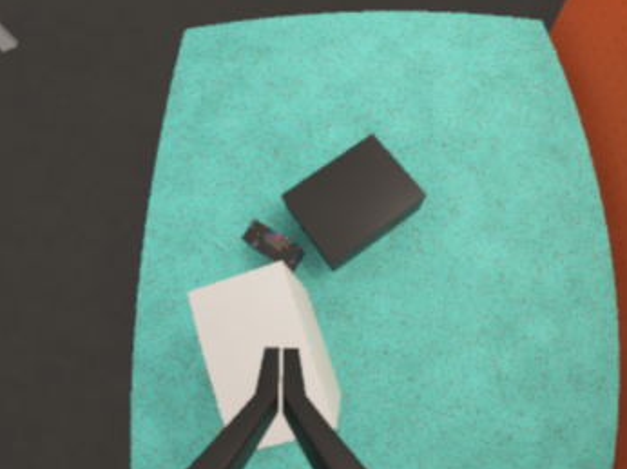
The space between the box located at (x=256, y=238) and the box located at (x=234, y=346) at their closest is 3.0 cm.
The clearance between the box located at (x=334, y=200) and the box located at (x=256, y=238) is 1.8 cm.
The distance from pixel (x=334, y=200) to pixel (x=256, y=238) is 12.5 cm.
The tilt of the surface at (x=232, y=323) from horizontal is 0 degrees.
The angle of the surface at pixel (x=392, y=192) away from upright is 90 degrees.
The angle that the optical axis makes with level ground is 74 degrees.
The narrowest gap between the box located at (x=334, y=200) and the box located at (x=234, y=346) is 4.8 cm.
